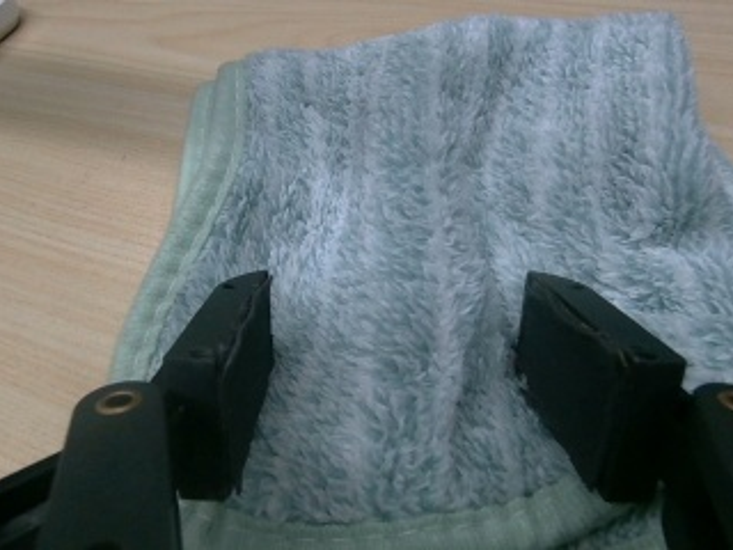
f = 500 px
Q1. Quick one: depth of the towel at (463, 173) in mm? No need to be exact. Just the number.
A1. 117

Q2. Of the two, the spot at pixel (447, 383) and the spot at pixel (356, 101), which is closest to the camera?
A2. spot at pixel (447, 383)

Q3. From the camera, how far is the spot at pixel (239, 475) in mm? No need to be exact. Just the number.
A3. 74

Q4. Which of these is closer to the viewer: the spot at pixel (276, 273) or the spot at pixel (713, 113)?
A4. spot at pixel (276, 273)

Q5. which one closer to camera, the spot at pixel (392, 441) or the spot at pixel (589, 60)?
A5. spot at pixel (392, 441)

